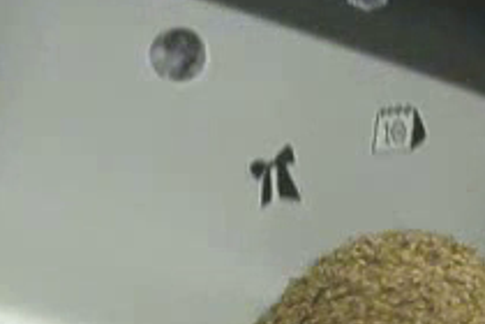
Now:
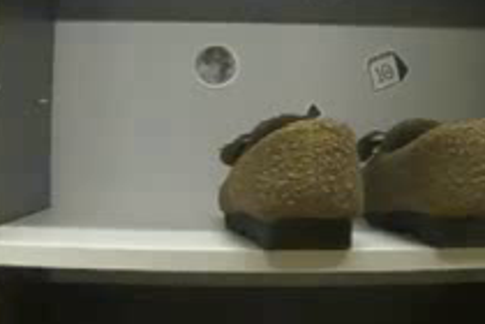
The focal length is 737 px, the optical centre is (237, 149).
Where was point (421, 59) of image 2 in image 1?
[445, 128]
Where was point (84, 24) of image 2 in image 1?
out of view
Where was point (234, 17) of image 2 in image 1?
out of view
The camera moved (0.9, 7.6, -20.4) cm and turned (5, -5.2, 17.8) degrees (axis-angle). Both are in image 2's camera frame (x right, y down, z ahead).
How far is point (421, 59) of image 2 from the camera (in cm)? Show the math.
In image 1: (445, 128)
Lens distortion: too large to triangulate
Depth by eye ≈ 73.2 cm
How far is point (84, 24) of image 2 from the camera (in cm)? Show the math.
In image 1: out of view, so can't triangulate
Depth by eye ≈ 71.8 cm
